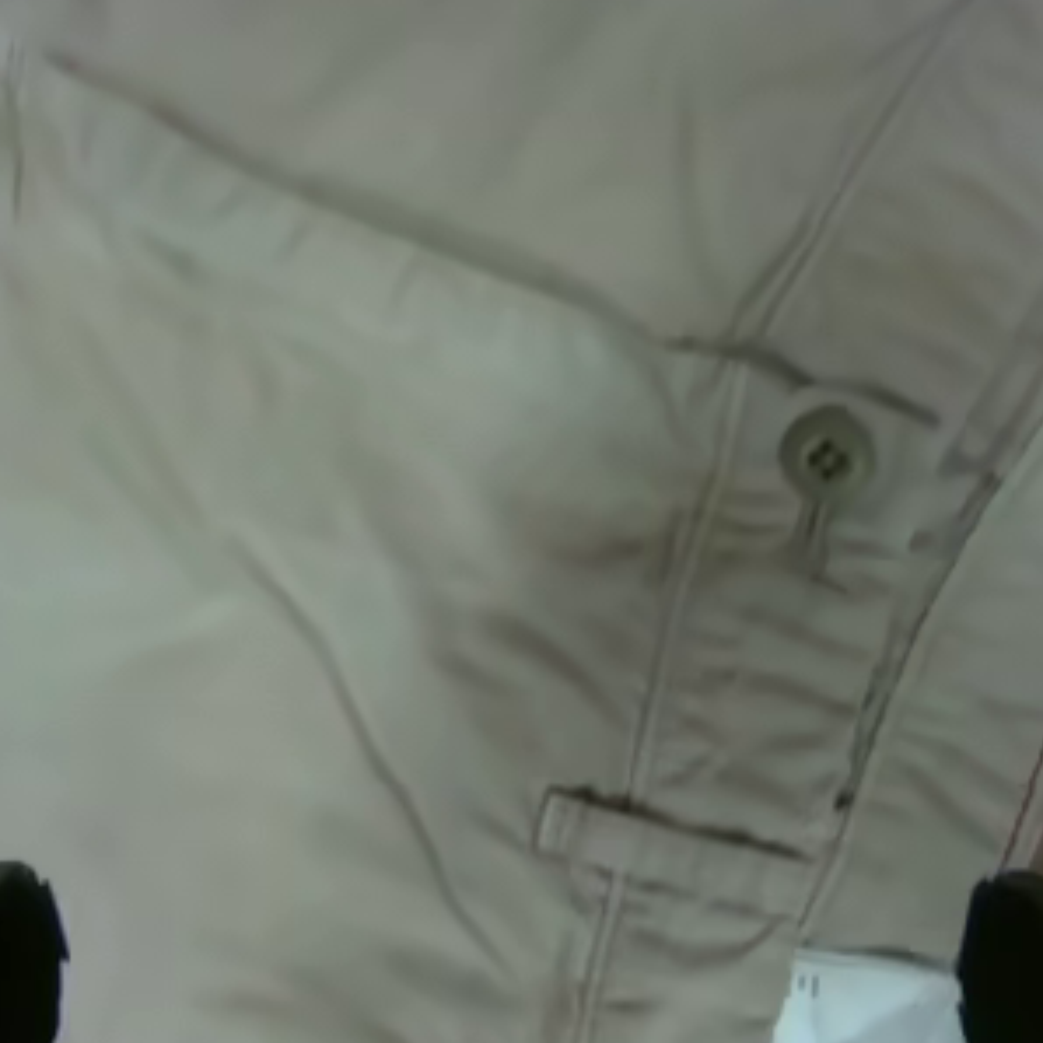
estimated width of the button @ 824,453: 1.9 centimetres
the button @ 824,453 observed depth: 22.5 centimetres
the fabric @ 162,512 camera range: 24.8 centimetres
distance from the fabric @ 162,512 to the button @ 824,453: 14.0 centimetres
